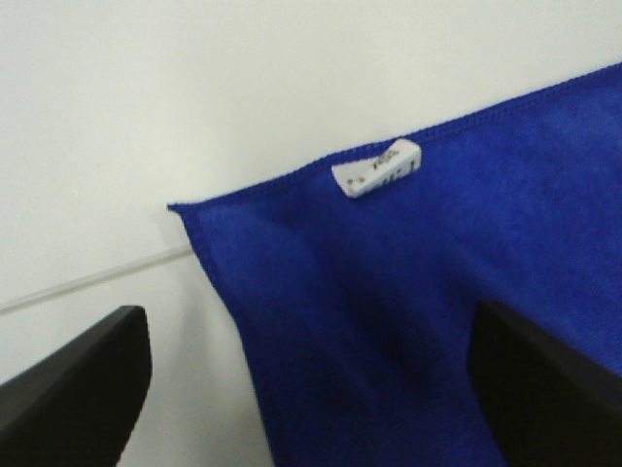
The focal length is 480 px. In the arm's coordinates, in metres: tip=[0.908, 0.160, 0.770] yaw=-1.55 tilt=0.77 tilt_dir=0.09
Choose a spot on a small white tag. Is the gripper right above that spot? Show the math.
Small white tag: at (376, 168)
Going straight down, the gripper lands at: (313, 357)
Offset right in the image ≈ 0.023 m
Offset up in the image ≈ 0.066 m
Image right, in the arm's axes = (cos(yaw), sin(yaw)) = (cos(-1.55), sin(-1.55)) = (0.021, -1.000)
Image up, in the arm's axes = (-sin(yaw), cos(yaw)) = (1.000, 0.021)
Move = offset right × image right + offset up × image up = 0.023 × (0.021, -1.000) + 0.066 × (1.000, 0.021) = (0.066, -0.022) m
Goal = tip + move = (0.908, 0.160) + (0.066, -0.022) = (0.974, 0.138) m
Length of the move = √(0.066² + (-0.022)²) = 0.070 m
Lined up (within 0.02 m)? 0.070 ≥ 0.02, so no
